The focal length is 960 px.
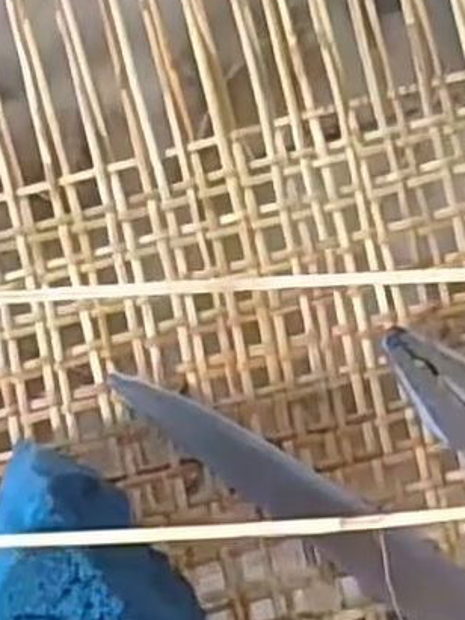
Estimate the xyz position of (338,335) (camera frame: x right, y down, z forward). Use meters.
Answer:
(0.036, 0.008, 0.334)

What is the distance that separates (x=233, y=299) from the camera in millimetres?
332

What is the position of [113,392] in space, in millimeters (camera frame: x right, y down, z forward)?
(-41, 28, 329)

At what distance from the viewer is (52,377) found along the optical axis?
32.7cm

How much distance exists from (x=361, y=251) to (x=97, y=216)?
0.301ft

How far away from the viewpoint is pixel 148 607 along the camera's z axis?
0.965 feet

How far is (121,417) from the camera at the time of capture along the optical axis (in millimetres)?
330

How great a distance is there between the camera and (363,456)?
1.099 ft

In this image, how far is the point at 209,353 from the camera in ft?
1.087

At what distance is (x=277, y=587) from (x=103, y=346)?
0.100m

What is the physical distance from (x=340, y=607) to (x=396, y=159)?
0.152 m

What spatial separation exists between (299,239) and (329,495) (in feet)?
0.286

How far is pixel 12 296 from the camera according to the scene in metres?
0.326

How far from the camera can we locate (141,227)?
330 millimetres

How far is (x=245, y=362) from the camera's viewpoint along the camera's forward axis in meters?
0.332

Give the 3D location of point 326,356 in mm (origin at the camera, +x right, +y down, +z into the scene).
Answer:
(32, 15, 334)

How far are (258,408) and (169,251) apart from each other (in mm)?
61

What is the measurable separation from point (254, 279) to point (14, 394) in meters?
0.091
